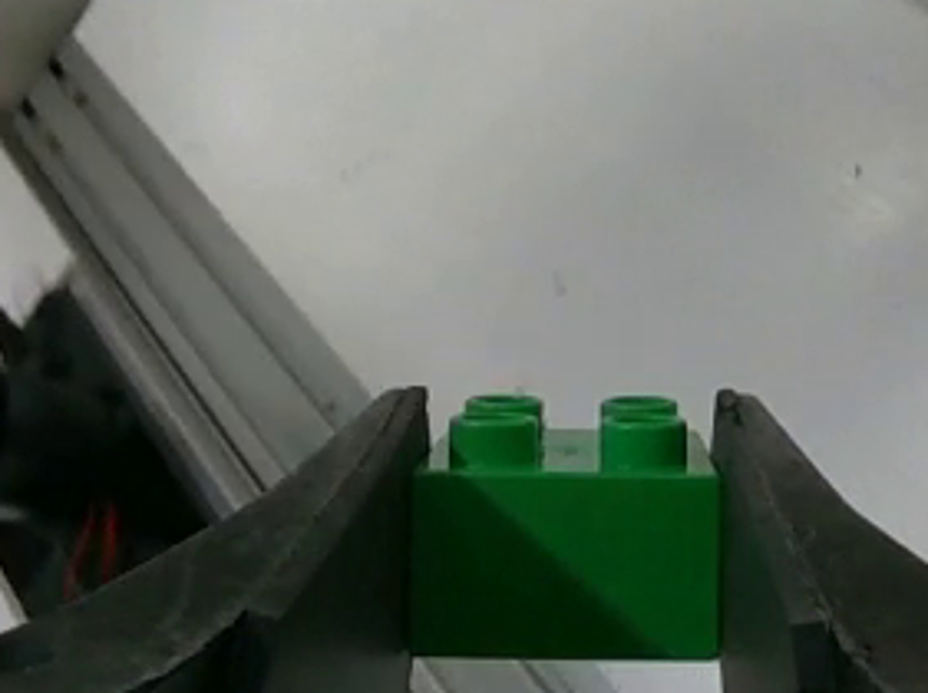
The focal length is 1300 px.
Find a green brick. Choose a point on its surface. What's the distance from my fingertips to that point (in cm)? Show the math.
Where the fingertips would meet: pixel (569, 424), depth ≈ 14.9 cm
Green brick: pixel (566, 546), depth ≈ 12.7 cm
Ahead = object depth - fingertip depth = 12.7 - 14.9 = -2.2 cm
Right of the fingertips ≈ 0.1 cm
Down from the fingertips ≈ 0.9 cm
Total distance = √(ahead² + right² + down²) = √((-2.2)² + 0.1² + 0.9²) = 2.4 cm
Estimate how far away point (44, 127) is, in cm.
71.4
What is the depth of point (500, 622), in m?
0.127
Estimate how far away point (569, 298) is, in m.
0.461
